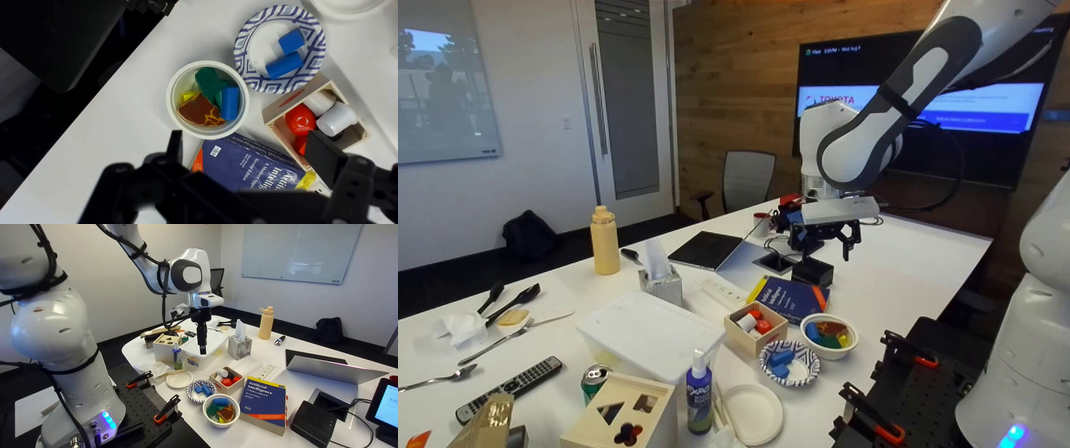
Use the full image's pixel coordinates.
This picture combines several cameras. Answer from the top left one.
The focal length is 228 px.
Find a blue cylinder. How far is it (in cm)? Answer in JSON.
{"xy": [230, 102], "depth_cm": 43.6}
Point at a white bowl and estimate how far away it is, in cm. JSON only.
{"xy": [170, 107], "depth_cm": 44.2}
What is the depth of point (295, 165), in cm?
47.6
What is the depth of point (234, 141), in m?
0.481
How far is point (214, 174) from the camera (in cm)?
51.2
